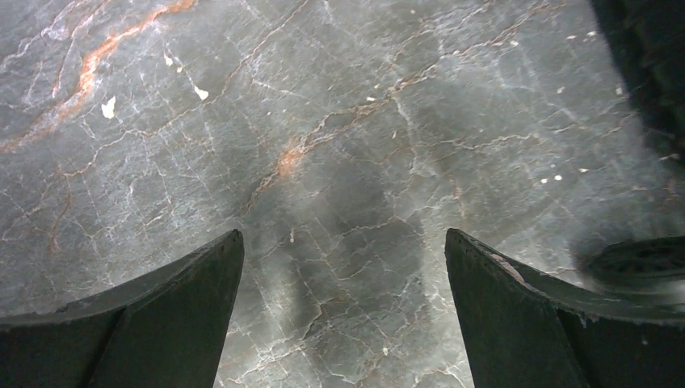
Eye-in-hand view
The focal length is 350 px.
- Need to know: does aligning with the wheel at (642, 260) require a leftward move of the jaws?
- No
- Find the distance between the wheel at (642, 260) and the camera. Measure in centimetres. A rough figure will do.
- 15 cm
